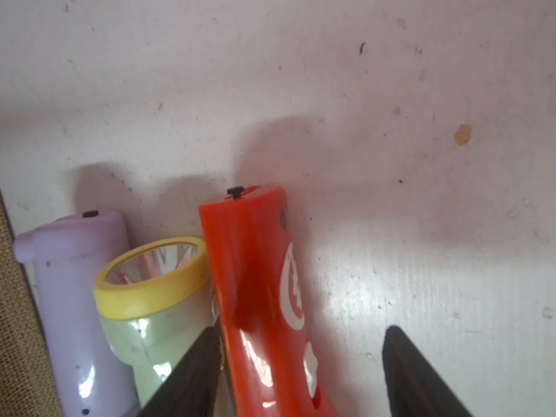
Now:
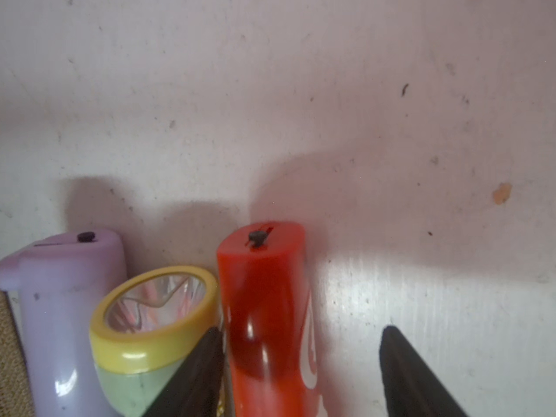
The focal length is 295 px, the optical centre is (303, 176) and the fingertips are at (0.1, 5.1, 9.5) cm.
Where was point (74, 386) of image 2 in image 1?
[85, 348]
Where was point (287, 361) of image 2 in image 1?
[270, 303]
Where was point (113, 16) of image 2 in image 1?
[102, 17]
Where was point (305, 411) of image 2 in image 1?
[292, 354]
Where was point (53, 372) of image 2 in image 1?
[66, 335]
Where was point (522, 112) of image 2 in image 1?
[471, 55]
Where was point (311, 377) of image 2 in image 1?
[296, 320]
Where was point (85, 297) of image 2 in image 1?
[90, 263]
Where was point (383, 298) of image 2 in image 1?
[363, 250]
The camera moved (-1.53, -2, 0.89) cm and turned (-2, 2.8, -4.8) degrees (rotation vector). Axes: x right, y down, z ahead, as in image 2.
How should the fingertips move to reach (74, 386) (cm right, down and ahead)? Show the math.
Match in image 1: (85, 348)
Lens distortion: small
Without the rotation = (85, 348) rotated by (2, -2.8, 4.8) degrees = (53, 321)
Shift in y = 321 - 386 = -65 px
Pixels from centre = 321 - 176 = 145 px
Depth = (focal length · move down - pixels from centre · move ahead) / shift = (295 · (-2) - 145 · 0.89) / (-65) = (-590 - 129.05) / (-65) = -719.05 / (-65) = 11.1 cm
Right of the camera ≈ -8.6 cm
Down from the camera ≈ 7.4 cm
Offset = (right, down, depth) - fingertips = (-8.6, 7.4, 11.1) - (0.1, 5.1, 9.5) = (-8.7, 2.3, 1.6) cm
Between the fingers? no
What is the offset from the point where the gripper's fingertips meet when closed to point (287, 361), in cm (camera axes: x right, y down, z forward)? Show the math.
Match in image 1: (270, 303)
Lens distortion: small
Without the rotation = (270, 303) rotated by (2, -2.8, 4.8) degrees = (246, 288)
Shift in y = 288 - 361 = -73 px
Pixels from centre = 288 - 176 = 112 px
Depth = (focal length · move down - pixels from centre · move ahead) / shift = (295 · (-2) - 112 · 0.89) / (-73) = (-590 - 99.68) / (-73) = -689.68 / (-73) = 9.4 cm
Right of the camera ≈ -0.5 cm
Down from the camera ≈ 5.5 cm
Offset = (right, down, depth) - fingertips = (-0.5, 5.5, 9.4) - (0.1, 5.1, 9.5) = (-0.6, 0.4, -0.1) cm
Between the fingers? yes
